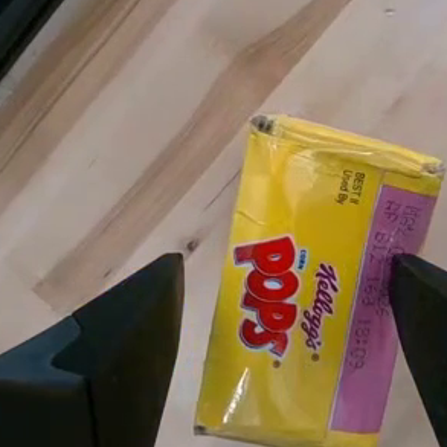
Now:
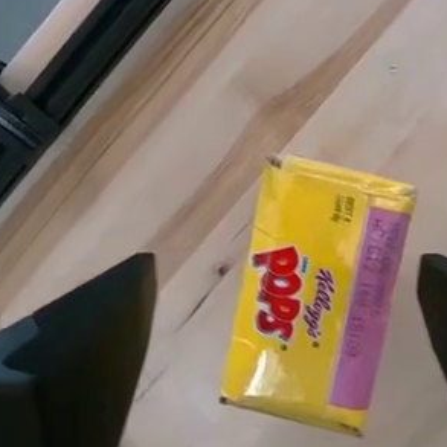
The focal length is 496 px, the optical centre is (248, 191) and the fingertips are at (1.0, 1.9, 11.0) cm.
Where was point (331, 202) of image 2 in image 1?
[336, 179]
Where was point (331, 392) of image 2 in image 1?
[334, 414]
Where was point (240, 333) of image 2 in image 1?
[219, 350]
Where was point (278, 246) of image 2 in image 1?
[268, 237]
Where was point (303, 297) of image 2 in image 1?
[300, 300]
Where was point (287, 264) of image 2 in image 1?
[280, 260]
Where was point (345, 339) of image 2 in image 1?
[350, 347]
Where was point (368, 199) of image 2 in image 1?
[381, 175]
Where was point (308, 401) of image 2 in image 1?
[306, 428]
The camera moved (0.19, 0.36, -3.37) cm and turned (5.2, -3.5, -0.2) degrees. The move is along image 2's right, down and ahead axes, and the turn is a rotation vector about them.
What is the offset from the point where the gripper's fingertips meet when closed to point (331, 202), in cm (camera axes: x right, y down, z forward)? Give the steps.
Match in image 1: (336, 179)
Lens distortion: small
With the camera's turn undone = (336, 179) rotated by (-5.2, 3.5, 0.2) degrees = (368, 225)
Parallax in x = 368 − 331 = 37 px
Pixels from centre = 368 − 248 = 120 px
Depth = (focal length × move right − pixels from centre × move ahead) / parallax = (496 × 0.19 − 120 × (-3.37)) / 37 = (94.24 − (-404.4)) / 37 = 498.64 / 37 = 13.5 cm
Right of the camera = (x − centre x) × depth / focal length = (331 − 248) × 13.5 / 496 = 2.3 cm
Down from the camera = (y − centre y) × depth / focal length = (202 − 191) × 13.5 / 496 = 0.3 cm
From the fingertips = (right, down, depth) − fingertips = (2.3, 0.3, 13.5) − (1.0, 1.9, 11.0) = (1.3, -1.6, 2.5) cm
Between the fingers? no
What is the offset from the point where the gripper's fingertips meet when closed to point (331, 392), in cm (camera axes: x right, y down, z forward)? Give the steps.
Match in image 1: (334, 414)
Lens distortion: small
With the camera's turn undone = (334, 414) rotated by (-5.2, 3.5, 0.2) degrees = (370, 474)
Parallax in y = 474 − 392 = 82 px
Pixels from centre = 474 − 191 = 283 px
Depth = (focal length × move down − pixels from centre × move ahead) / parallax = (496 × 0.36 − 283 × (-3.37)) / 82 = (178.56 − (-953.71)) / 82 = 1132.27 / 82 = 13.8 cm
Right of the camera = (x − centre x) × depth / focal length = (331 − 248) × 13.8 / 496 = 2.3 cm
Down from the camera = (y − centre y) × depth / focal length = (392 − 191) × 13.8 / 496 = 5.6 cm
From the fingertips = (right, down, depth) − fingertips = (2.3, 5.6, 13.8) − (1.0, 1.9, 11.0) = (1.3, 3.7, 2.8) cm
Between the fingers? no
